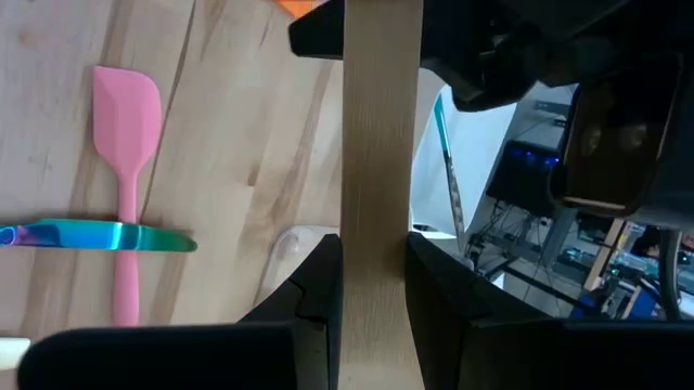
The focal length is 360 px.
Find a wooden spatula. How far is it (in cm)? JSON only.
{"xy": [380, 163], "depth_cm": 9.8}
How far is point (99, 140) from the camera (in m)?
0.224
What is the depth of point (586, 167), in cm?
12.4
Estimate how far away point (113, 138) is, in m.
0.227
